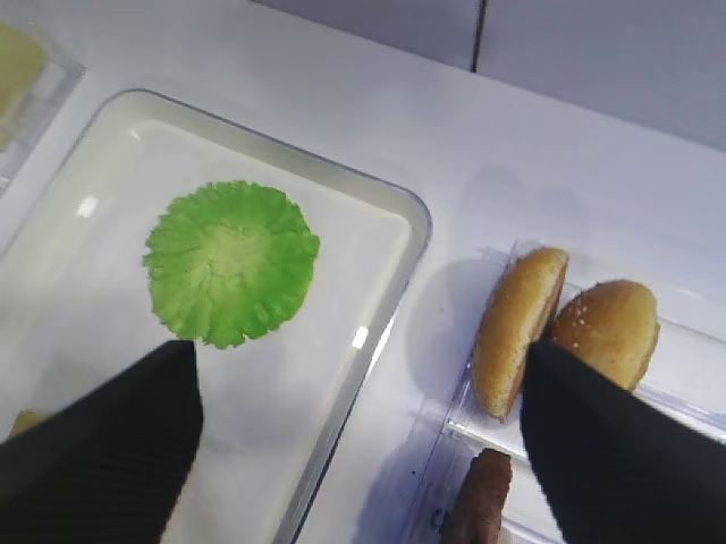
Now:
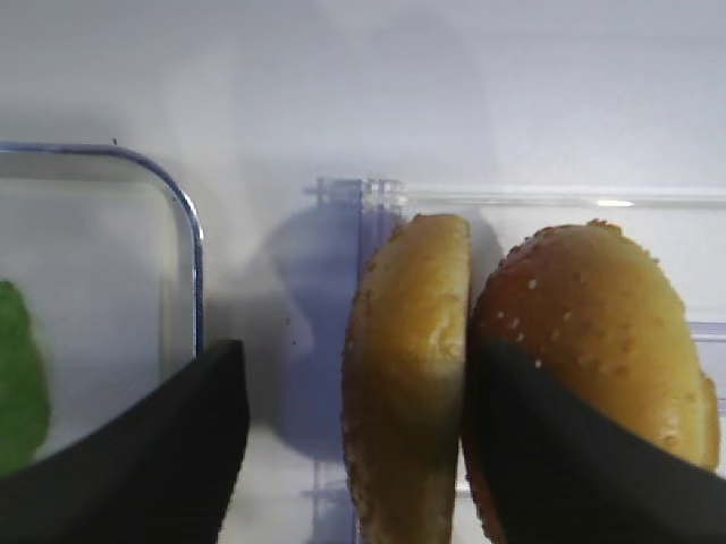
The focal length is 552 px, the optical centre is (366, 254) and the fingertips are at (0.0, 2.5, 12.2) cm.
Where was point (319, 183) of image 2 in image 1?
[486, 248]
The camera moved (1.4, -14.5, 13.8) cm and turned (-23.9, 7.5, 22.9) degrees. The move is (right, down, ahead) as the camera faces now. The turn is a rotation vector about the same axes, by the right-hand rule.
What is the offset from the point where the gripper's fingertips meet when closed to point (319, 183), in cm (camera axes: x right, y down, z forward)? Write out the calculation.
Match in image 1: (486, 248)
Lens distortion: small
With the camera's turn undone = (486, 248) rotated by (23.9, -7.5, -22.9) degrees = (360, -27)
Shift in y = -27 - 183 = -210 px
Pixels from centre = -27 - 254 = -281 px
Depth = (focal length * move down - pixels from centre * move ahead) / shift = (552 * (-14.5) - (-281) * 13.8) / (-210) = (-8004 - (-3877.8)) / (-210) = -4126.2 / (-210) = 19.6 cm
Right of the camera = (x - centre x) * depth / focal length = (319 - 366) * 19.6 / 552 = -1.7 cm
Down from the camera = (y - centre y) * depth / focal length = (183 - 254) * 19.6 / 552 = -2.5 cm
From the fingertips = (right, down, depth) - fingertips = (-1.7, -2.5, 19.6) - (0.0, 2.5, 12.2) = (-1.7, -5.0, 7.4) cm
Between the fingers? no
